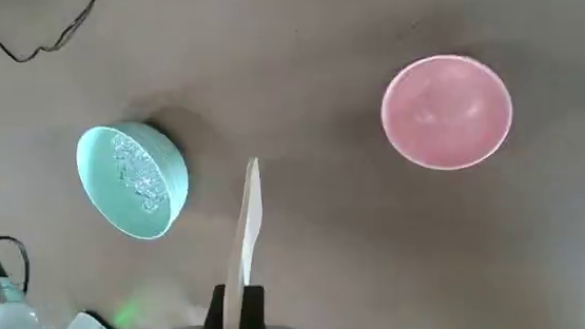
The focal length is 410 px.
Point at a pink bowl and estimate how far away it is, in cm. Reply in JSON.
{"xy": [447, 104], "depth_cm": 44.4}
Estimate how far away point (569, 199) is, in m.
0.433
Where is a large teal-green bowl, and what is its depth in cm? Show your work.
Location: (117, 201)
Endpoints: (89, 130), (176, 217)
Apparent size = sqrt((176 - 89)^2 + (217 - 130)^2) = 123 px
Physical size: about 19.1 cm
Depth = focal length * physical size / apparent size = 410 * 19.1 / 123 = 63.7 cm
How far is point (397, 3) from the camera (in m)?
0.431
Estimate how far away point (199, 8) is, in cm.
54.8
